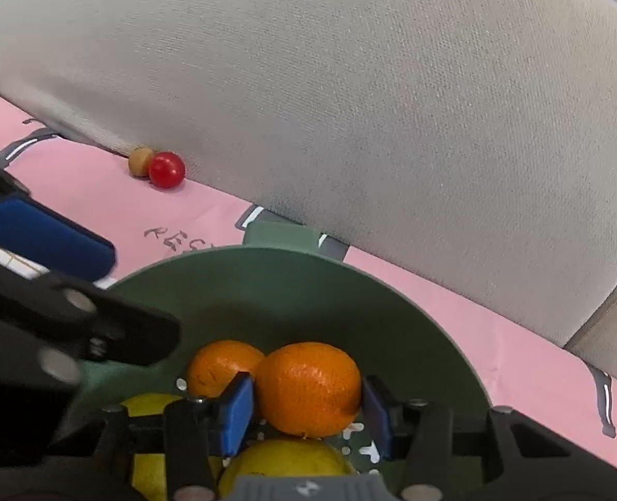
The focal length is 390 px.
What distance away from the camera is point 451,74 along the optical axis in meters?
0.226

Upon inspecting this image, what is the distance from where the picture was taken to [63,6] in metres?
0.274

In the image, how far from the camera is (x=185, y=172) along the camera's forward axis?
0.983ft

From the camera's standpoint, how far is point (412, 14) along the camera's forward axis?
219 millimetres

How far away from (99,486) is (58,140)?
1.187 ft

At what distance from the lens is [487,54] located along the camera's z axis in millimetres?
215

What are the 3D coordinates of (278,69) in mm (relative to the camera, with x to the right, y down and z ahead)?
(-22, -129, 255)

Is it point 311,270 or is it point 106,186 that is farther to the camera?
point 106,186

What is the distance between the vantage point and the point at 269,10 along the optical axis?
0.787 feet

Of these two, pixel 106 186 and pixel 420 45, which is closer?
pixel 420 45

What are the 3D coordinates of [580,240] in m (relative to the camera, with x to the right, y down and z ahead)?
(0.200, -0.013, 0.237)

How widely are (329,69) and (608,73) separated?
20.2 centimetres

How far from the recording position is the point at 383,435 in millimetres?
92

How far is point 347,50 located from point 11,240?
226 mm

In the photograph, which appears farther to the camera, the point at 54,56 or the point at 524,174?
the point at 54,56

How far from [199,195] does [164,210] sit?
34 mm

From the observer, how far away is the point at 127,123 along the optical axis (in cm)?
30.7
